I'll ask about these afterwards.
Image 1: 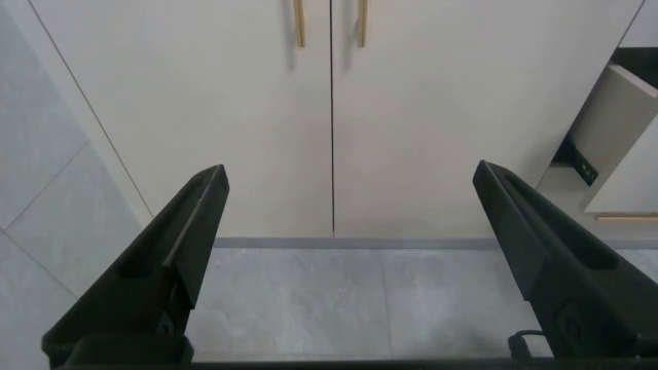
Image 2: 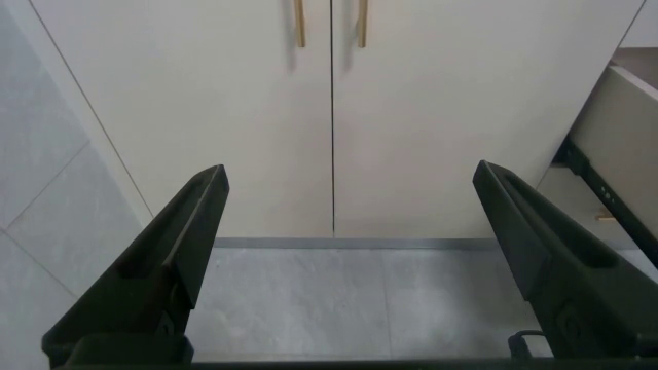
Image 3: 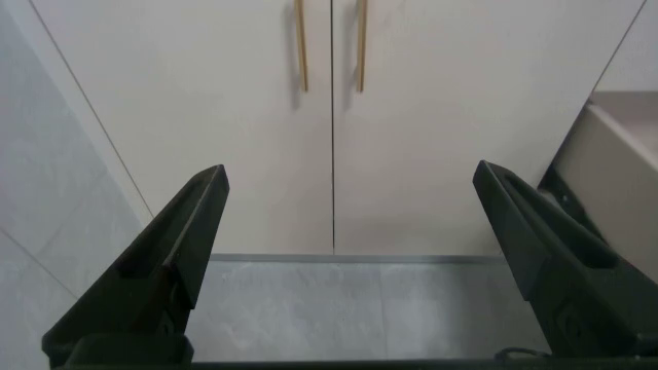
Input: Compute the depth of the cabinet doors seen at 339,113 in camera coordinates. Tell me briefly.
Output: Depth: 55.2 cm.
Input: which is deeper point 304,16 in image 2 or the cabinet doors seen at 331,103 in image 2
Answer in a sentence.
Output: I'd go with the cabinet doors seen at 331,103 in image 2.
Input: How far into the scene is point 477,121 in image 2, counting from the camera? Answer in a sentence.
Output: Point 477,121 in image 2 sits about 56.0 cm away.
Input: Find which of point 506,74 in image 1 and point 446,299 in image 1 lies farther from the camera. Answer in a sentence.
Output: Point 446,299 in image 1 is more distant.
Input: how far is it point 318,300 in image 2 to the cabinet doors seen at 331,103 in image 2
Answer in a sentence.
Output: They're about 47.2 cm apart.
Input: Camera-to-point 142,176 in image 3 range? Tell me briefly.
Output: About 66.5 cm.
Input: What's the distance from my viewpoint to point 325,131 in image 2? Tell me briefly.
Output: Depth: 58.1 cm.
